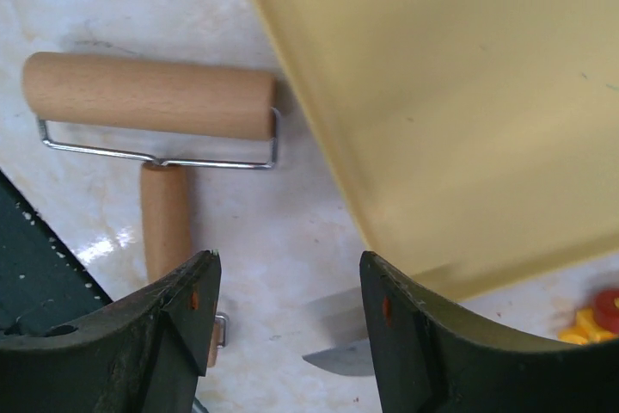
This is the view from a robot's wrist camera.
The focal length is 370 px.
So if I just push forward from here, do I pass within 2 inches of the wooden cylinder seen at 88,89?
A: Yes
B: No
B
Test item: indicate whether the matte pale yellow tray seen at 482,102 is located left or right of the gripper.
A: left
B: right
B
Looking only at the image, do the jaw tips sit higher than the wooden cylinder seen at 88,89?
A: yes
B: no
B
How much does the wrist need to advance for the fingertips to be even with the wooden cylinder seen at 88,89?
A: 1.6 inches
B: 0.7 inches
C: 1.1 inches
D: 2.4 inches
D
